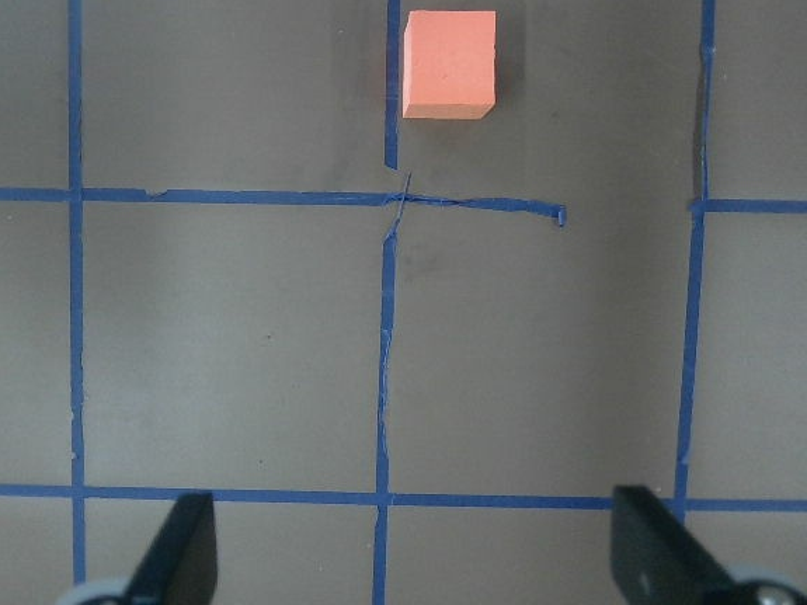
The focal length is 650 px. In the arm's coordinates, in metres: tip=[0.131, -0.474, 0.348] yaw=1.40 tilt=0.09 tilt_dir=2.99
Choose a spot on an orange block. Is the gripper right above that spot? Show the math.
Orange block: pixel (449, 44)
Where the gripper would land: (381, 339)
Error right in the picture ≈ 0.047 m
Error up in the picture ≈ 0.202 m
Picture right, in the arm's axes = (cos(yaw), sin(yaw)) = (cos(1.40), sin(1.40)) = (0.170, 0.985)
Picture up, in the arm's axes = (-sin(yaw), cos(yaw)) = (-0.985, 0.170)
Move = error right * picture right + error up * picture up = 0.047 * (0.170, 0.985) + 0.202 * (-0.985, 0.170) = (-0.191, 0.081) m
Target = tip + move = (0.131, -0.474) + (-0.191, 0.081) = (-0.060, -0.393) m
Distance to move = sqrt((-0.191)^2 + 0.081^2) = 0.207 m
Lined up (within 0.02 m)? 0.207 >= 0.02, so no
